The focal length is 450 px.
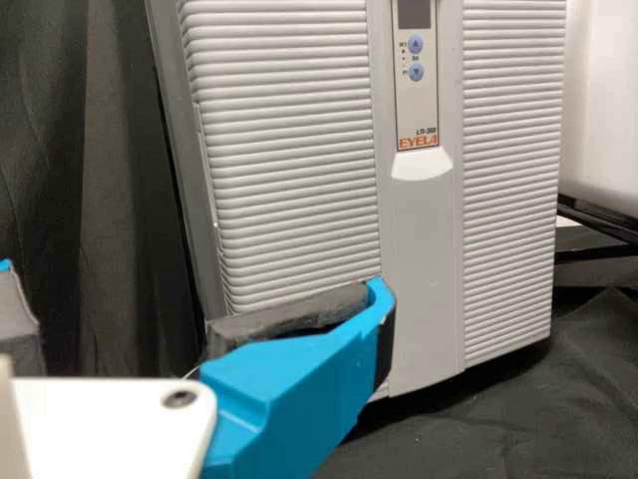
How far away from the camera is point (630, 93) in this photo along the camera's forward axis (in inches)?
14.83

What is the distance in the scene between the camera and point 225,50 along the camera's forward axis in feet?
0.951

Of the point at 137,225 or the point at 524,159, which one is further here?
the point at 137,225

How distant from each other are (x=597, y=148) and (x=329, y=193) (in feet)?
0.899

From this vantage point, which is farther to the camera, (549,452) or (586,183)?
(586,183)

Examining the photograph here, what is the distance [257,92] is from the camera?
300 mm

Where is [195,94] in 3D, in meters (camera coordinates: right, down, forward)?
(-0.080, -0.094, 0.301)

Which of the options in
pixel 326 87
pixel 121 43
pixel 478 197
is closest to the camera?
pixel 326 87

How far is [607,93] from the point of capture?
402mm

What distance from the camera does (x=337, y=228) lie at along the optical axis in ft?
1.112

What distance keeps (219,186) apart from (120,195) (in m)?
0.309

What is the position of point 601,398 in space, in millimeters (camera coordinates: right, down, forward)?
(258, 147, 406)

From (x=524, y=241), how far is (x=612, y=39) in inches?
7.43

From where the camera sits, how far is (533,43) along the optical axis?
0.372 meters

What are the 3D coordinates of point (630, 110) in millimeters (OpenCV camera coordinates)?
(265, -106, 379)

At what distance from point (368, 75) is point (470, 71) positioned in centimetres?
9.0

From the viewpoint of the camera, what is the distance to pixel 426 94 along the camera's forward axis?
345 mm

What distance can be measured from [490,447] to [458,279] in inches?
5.41

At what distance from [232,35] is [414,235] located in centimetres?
19.9

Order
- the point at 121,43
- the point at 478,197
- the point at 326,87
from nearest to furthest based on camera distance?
the point at 326,87
the point at 478,197
the point at 121,43

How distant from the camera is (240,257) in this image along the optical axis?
0.325 m

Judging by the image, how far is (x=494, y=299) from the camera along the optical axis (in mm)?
416
